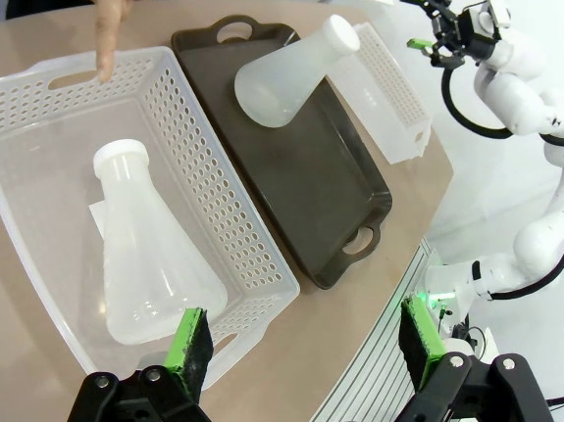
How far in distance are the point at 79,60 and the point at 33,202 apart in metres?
0.132

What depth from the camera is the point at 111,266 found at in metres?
0.251

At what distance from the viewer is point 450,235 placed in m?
1.689

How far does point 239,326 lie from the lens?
0.317 m

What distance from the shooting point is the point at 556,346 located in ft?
4.714

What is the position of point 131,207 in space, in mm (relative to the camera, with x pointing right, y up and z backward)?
(-124, 3, -277)

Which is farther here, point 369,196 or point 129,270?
point 369,196

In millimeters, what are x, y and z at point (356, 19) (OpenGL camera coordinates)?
(210, 548, -897)

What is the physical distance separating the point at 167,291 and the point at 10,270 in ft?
0.478

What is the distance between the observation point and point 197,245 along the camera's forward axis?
0.372m

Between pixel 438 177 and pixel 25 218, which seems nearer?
pixel 25 218

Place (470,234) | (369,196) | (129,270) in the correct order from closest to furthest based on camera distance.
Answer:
(129,270), (369,196), (470,234)

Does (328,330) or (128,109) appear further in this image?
(328,330)

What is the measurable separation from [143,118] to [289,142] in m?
0.227

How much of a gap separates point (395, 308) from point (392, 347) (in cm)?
10.0

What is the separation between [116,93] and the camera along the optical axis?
33.7cm

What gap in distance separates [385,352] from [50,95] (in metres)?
0.791

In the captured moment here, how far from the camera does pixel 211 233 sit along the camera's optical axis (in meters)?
0.383

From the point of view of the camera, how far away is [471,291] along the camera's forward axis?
86.5 cm

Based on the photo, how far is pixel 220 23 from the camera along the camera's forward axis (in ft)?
1.497

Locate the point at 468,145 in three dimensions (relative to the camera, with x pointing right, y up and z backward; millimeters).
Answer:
(850, 301, -1454)

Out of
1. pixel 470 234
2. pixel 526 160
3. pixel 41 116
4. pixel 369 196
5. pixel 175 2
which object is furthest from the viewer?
pixel 470 234

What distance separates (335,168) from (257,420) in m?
0.399
